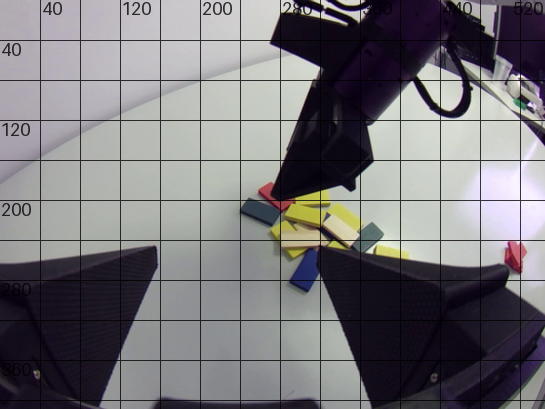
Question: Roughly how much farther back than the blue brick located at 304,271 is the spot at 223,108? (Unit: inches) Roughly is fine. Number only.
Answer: 8

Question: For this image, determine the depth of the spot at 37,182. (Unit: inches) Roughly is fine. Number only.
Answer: 13

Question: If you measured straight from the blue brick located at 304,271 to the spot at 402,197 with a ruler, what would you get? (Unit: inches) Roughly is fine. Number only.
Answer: 7

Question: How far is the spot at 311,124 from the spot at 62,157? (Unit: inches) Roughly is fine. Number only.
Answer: 19

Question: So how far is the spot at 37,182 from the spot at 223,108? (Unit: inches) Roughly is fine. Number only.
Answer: 15

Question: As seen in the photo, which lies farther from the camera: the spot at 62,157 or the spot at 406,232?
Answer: spot at 62,157

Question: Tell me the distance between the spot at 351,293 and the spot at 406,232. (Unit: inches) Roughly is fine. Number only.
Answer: 9

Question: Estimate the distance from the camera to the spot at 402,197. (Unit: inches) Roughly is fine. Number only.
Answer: 12

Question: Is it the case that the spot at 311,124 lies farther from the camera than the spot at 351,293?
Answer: yes

